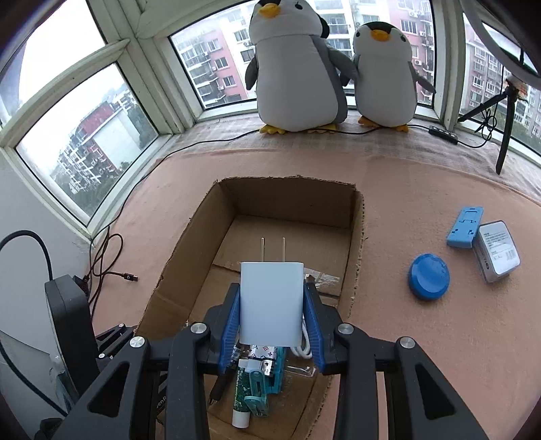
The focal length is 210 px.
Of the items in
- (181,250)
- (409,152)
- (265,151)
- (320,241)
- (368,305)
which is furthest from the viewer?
(265,151)

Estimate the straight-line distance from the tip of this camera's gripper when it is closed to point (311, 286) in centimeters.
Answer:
2.7

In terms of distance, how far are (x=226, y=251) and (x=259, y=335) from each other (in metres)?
0.158

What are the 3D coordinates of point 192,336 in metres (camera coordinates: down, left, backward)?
(0.041, 0.032, -0.073)

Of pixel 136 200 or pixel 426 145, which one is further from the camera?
pixel 136 200

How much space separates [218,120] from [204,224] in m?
0.432

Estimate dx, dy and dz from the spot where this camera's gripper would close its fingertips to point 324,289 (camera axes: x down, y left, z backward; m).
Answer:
(0.018, -0.051, -0.068)

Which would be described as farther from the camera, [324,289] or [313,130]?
[313,130]

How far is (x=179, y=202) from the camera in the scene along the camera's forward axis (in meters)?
0.347

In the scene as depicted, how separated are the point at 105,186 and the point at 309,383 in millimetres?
604

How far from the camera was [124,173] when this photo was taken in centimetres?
45.8

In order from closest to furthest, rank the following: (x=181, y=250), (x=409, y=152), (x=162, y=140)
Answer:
1. (x=181, y=250)
2. (x=409, y=152)
3. (x=162, y=140)

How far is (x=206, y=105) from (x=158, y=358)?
0.676 meters

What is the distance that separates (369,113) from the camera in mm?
318

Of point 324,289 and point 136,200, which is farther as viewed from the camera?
point 136,200

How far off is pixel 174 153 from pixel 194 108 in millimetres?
178

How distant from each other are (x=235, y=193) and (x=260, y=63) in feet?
0.872

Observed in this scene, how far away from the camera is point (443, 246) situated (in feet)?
0.610

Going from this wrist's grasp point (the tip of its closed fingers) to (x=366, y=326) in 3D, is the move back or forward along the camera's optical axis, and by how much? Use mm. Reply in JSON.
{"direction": "forward", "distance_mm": 43}

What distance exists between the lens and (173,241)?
0.297 m

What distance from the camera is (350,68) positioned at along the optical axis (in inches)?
10.17

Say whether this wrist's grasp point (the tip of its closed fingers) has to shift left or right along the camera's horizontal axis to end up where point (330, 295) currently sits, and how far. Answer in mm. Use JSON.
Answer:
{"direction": "right", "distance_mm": 57}

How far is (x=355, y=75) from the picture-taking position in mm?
265

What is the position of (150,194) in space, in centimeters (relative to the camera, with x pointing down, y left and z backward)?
(-8.8, 26.5, -39.8)

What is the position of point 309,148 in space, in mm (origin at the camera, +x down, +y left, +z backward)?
(-149, -65, -337)

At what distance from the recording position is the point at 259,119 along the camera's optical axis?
1.489 ft

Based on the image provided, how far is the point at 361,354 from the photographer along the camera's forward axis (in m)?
0.063
